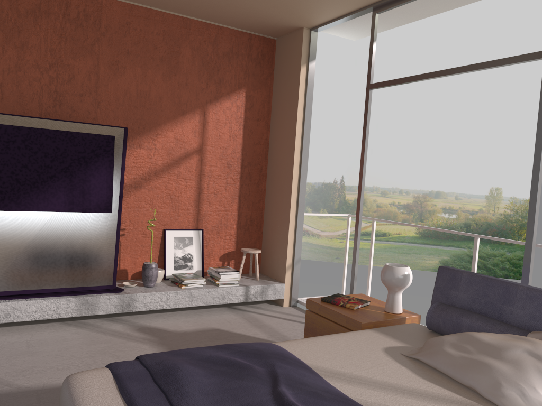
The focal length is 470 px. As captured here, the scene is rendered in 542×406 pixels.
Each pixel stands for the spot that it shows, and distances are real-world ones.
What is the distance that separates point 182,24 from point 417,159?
18.0 metres

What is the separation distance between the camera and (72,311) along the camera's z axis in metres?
4.21

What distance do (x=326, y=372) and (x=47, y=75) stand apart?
12.6ft

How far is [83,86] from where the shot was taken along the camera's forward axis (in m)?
4.63

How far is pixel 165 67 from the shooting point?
503 centimetres

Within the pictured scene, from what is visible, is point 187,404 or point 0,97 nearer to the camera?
point 187,404

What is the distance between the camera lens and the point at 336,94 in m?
21.8

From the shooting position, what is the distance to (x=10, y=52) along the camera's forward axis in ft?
14.1

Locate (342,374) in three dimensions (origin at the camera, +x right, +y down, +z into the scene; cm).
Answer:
(34, 81, 221)

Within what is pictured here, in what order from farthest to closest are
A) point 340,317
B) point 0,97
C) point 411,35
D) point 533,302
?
point 411,35 > point 0,97 > point 340,317 > point 533,302

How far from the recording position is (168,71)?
505cm

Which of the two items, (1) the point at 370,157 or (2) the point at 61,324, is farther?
(1) the point at 370,157

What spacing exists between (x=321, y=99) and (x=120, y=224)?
1852cm

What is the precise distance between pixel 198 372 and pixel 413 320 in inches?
72.8

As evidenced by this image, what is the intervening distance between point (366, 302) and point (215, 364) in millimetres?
1663

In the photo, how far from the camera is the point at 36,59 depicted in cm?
441

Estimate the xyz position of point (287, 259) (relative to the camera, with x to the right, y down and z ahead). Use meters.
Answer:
(0.18, 0.64, 5.35)

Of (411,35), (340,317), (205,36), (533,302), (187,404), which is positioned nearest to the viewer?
(187,404)

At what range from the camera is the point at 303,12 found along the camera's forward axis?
4.75 m

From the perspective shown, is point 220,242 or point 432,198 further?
point 432,198

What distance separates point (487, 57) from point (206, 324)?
67.6 feet

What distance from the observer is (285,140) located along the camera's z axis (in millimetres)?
5457

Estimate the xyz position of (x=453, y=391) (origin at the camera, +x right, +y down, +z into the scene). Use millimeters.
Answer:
(821, 850, 2107)
